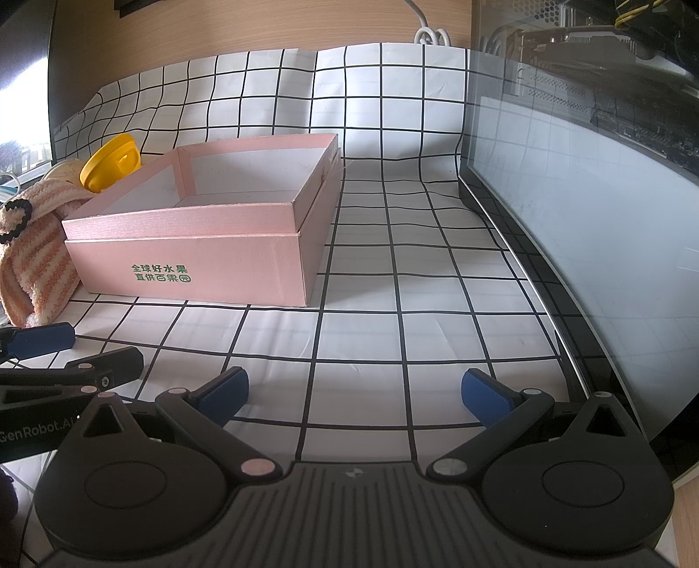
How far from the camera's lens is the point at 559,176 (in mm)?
160

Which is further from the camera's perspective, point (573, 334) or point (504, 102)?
point (504, 102)

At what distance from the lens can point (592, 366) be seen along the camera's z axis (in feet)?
0.433

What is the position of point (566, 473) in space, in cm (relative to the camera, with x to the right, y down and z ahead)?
(4.4, 3.2, 4.8)

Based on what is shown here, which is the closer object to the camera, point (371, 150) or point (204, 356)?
point (204, 356)

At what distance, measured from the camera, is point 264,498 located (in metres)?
0.049

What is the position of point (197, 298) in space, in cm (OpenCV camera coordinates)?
(-10.7, -0.7, 22.8)

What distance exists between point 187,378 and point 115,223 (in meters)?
0.123

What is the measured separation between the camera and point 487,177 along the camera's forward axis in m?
0.285

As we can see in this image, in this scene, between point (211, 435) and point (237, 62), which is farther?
point (237, 62)

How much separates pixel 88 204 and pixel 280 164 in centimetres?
21.3

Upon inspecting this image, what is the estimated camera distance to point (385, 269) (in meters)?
0.262

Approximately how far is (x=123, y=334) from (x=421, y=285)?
226mm

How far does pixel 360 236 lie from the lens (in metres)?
0.299

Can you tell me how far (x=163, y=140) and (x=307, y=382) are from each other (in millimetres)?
418

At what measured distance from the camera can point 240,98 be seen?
36.0 cm

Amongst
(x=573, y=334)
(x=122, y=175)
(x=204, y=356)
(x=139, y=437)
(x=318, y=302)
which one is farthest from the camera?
(x=122, y=175)

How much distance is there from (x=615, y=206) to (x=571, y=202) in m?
0.042

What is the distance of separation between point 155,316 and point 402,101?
0.348m

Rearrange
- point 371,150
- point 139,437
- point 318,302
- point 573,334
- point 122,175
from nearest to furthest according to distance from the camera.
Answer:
1. point 139,437
2. point 573,334
3. point 318,302
4. point 122,175
5. point 371,150

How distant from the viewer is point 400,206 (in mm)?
345

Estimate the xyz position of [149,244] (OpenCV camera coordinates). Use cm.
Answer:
(-13.5, -4.4, 20.0)

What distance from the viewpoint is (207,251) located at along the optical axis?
0.204 metres
